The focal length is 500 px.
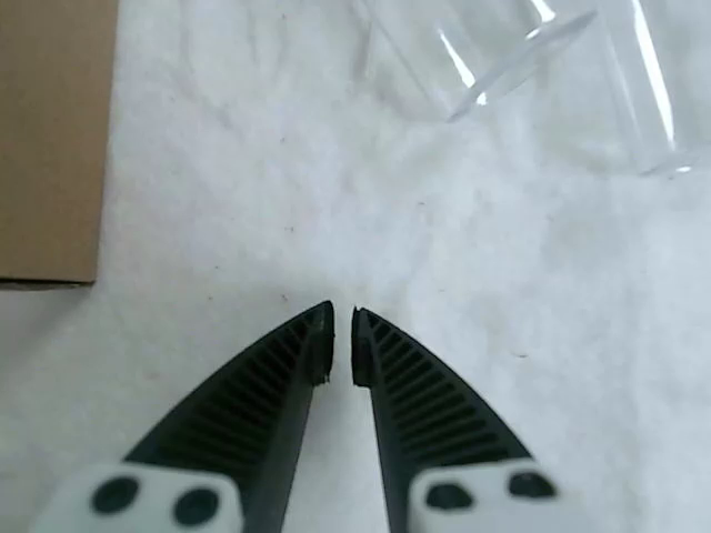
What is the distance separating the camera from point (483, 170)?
0.187 metres

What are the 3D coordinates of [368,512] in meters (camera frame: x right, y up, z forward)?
(0.001, -0.084, 0.172)

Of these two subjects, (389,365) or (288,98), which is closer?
(389,365)

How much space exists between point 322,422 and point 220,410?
0.265ft

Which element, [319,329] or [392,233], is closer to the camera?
[319,329]

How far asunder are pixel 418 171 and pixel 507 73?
0.049m

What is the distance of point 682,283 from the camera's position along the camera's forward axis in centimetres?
18.6

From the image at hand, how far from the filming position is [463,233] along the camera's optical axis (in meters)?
0.182

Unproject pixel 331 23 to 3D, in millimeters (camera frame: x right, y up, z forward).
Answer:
(-12, 87, 180)

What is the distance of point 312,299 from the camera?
171 mm

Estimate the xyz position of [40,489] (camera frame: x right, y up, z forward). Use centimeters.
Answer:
(-10.4, -7.2, 16.1)

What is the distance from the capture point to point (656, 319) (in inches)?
7.23

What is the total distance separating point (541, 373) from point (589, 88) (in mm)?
107

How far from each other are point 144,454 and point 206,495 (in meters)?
0.018

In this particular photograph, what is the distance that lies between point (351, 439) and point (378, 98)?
0.121 m

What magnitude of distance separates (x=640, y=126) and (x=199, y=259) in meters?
0.167

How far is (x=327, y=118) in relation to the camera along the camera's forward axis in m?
0.179

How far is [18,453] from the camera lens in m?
0.162

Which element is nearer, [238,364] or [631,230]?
[238,364]

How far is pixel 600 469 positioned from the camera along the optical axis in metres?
0.176

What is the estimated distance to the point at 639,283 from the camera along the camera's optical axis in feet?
0.603
